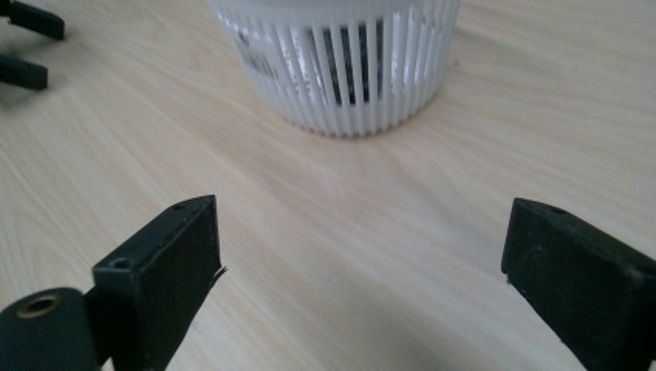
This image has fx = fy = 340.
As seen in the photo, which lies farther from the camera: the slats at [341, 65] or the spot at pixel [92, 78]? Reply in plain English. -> The spot at pixel [92, 78] is further away.
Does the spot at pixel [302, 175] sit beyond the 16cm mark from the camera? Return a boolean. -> True
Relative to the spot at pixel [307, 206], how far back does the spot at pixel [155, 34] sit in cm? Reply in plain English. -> Just about 13.1cm.
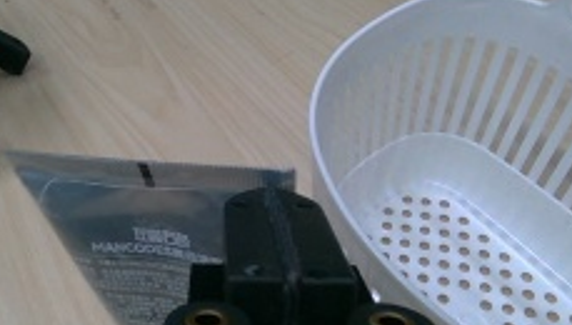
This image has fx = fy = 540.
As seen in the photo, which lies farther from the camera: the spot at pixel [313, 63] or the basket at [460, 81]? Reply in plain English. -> The spot at pixel [313, 63] is further away.
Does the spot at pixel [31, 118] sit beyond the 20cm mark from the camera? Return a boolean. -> True
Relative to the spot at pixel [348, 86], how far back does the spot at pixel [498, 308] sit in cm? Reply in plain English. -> Just about 3.2cm.
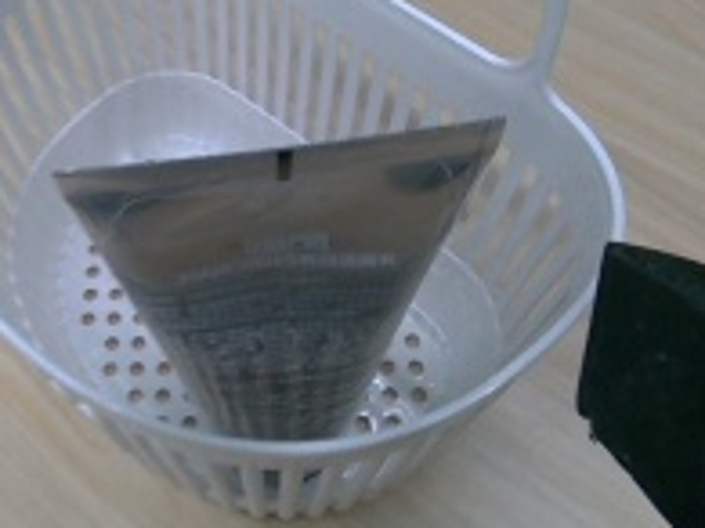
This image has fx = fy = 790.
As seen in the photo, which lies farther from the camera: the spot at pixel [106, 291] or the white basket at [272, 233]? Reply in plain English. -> The spot at pixel [106, 291] is further away.
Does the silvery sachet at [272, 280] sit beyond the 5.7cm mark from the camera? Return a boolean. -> True
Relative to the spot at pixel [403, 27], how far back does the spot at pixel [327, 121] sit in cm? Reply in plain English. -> Just about 4.7cm.
